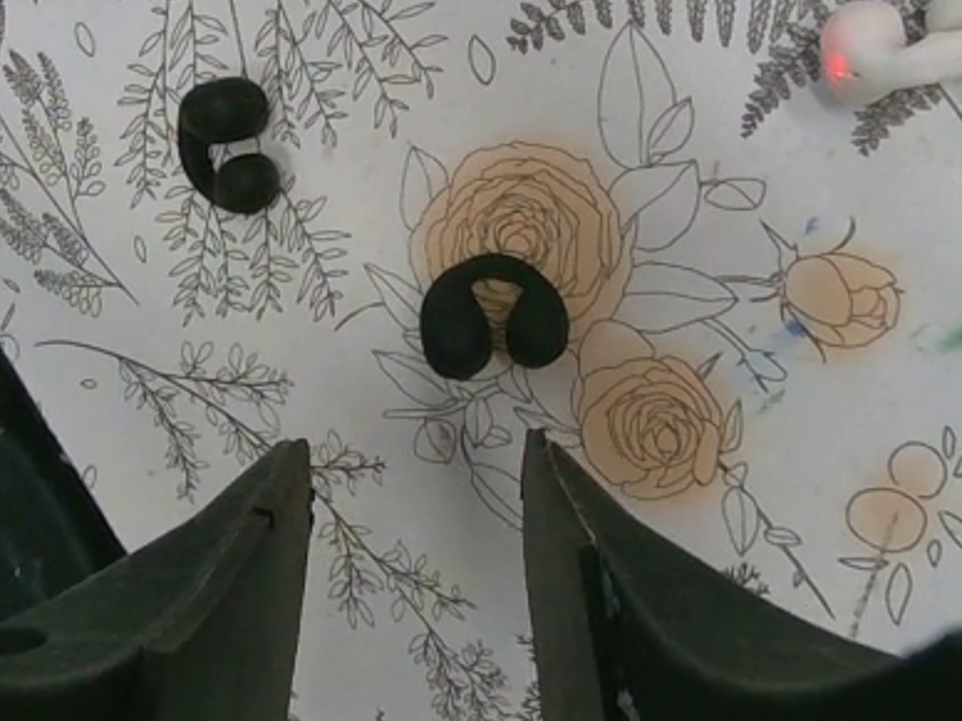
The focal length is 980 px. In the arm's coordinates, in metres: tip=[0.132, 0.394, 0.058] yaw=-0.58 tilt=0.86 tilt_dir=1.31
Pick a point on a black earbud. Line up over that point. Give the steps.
Black earbud: pixel (497, 320)
Where the gripper would land: (492, 424)
Offset right in the image ≈ 0.001 m
Offset up in the image ≈ 0.020 m
Image right, in the arm's axes = (cos(yaw), sin(yaw)) = (cos(-0.58), sin(-0.58)) = (0.836, -0.548)
Image up, in the arm's axes = (-sin(yaw), cos(yaw)) = (0.548, 0.836)
Move = offset right × image right + offset up × image up = 0.001 × (0.836, -0.548) + 0.020 × (0.548, 0.836) = (0.012, 0.016) m
Target = tip + move = (0.132, 0.394) + (0.012, 0.016) = (0.144, 0.410) m
Length of the move = √(0.012² + 0.016²) = 0.02000 m
Already lined up (within 0.02 m)? 0.02000 ≥ 0.02, so no
